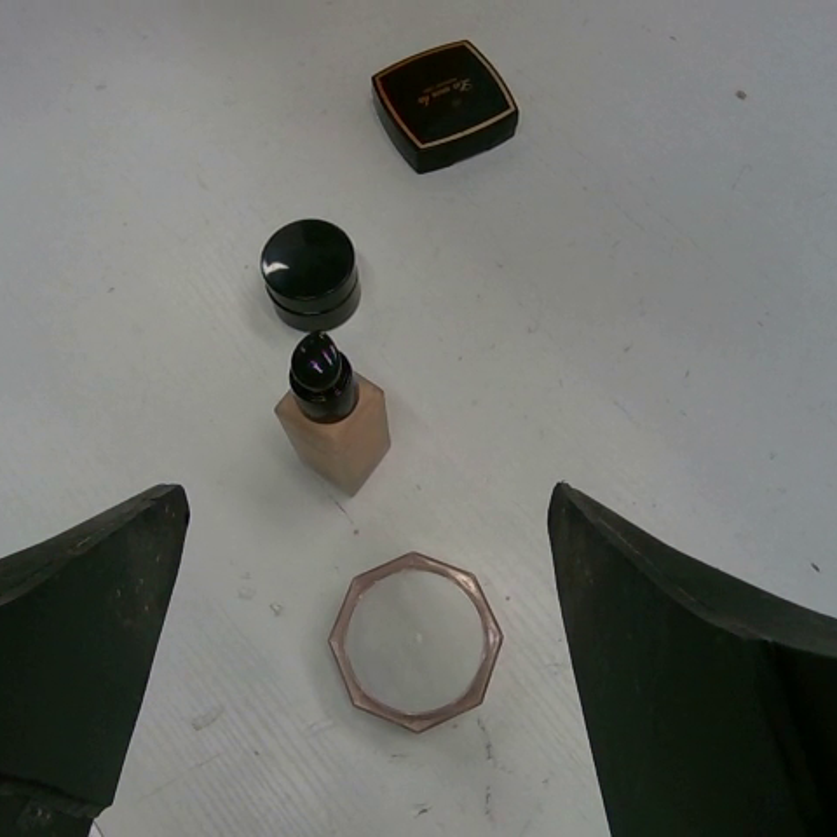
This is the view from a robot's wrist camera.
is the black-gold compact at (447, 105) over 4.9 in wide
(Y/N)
N
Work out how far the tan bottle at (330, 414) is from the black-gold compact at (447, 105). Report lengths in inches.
8.5
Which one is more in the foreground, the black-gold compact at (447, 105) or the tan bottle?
tan bottle
